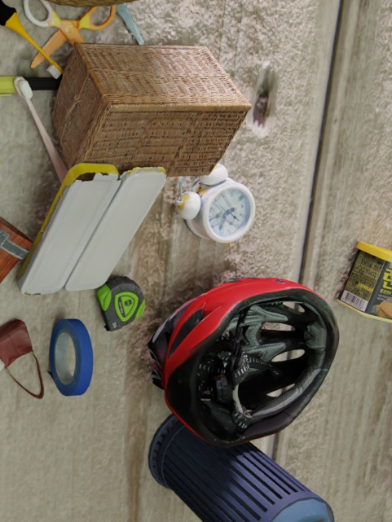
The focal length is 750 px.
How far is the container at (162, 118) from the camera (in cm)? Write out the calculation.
Opposite edges: (52, 104), (250, 108)
Actual size ≈ 22.4 cm
Size in pixels = sqrt((250 - 52)^2 + (108 - 104)^2) = 198 px
Depth = focal length * actual size / size in pixels = 750 * 22.4 / 198 = 84.8 cm
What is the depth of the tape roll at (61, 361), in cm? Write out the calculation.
Opposite edges: (70, 318), (70, 396)
Actual size ≈ 9.6 cm
Size in pixels = 396 - 318 = 78 px
Depth = focal length * actual size / size in pixels = 750 * 9.6 / 78 = 92.3 cm
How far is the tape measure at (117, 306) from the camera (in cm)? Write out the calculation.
Opposite edges: (112, 275), (126, 325)
Actual size ≈ 6.7 cm
Size in pixels = sqrt((126 - 112)^2 + (325 - 275)^2) = 52 px
Depth = focal length * actual size / size in pixels = 750 * 6.7 / 52 = 96.6 cm
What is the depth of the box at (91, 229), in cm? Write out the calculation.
Opposite edges: (21, 292), (164, 169)
Actual size ≈ 22.0 cm
Size in pixels = sqrt((164 - 21)^2 + (292 - 169)^2) = 189 px
Depth = focal length * actual size / size in pixels = 750 * 22.0 / 189 = 87.3 cm
